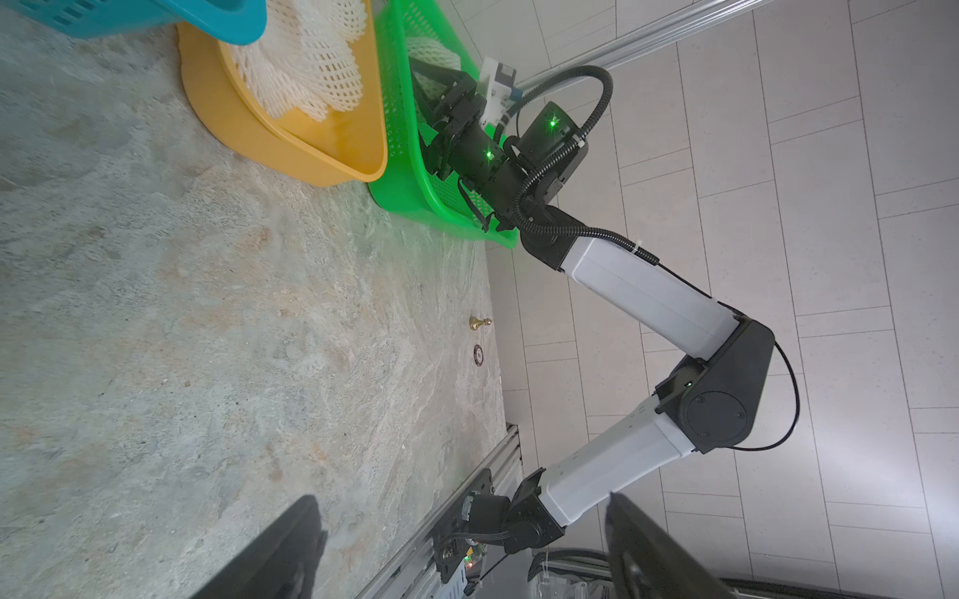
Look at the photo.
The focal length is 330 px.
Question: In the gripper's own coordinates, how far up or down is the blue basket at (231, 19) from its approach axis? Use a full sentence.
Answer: The TCP, moving up or down in the gripper frame to center on the blue basket at (231, 19), needs to go 0.135 m up.

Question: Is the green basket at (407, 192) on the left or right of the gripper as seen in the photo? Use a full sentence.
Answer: Relative to the end effector, the green basket at (407, 192) falls on the left.

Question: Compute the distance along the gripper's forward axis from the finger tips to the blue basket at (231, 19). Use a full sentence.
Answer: Only counting the approach direction, the blue basket at (231, 19) is forward of the fingertip plane by 0.144 m.

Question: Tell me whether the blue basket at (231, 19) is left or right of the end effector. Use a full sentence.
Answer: With the gripper as reference, the blue basket at (231, 19) sits to the left.

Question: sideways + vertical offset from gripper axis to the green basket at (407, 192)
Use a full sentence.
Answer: Aligning the claw with the green basket at (407, 192) in the gripper frame takes 0.064 m left and 0.034 m up.

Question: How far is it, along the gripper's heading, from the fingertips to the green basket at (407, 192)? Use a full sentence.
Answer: The axial distance from the jaws to the green basket at (407, 192) is 0.323 m.

